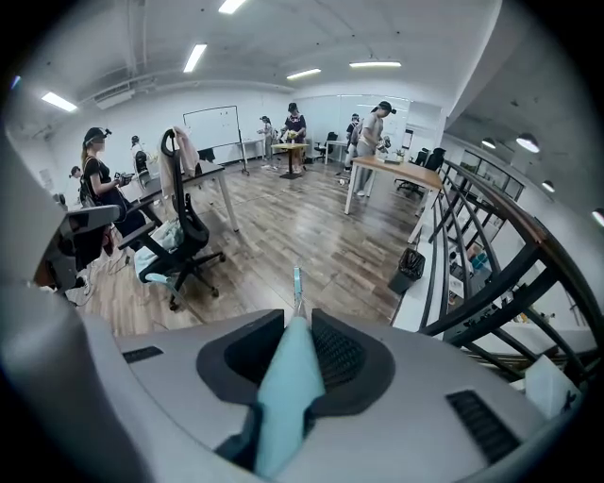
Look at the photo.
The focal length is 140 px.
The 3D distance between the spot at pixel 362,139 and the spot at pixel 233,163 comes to 4.6m.
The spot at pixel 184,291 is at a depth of 1.0m.
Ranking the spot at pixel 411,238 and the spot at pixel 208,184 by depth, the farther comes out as the spot at pixel 208,184.
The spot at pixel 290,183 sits 2.8m from the camera.
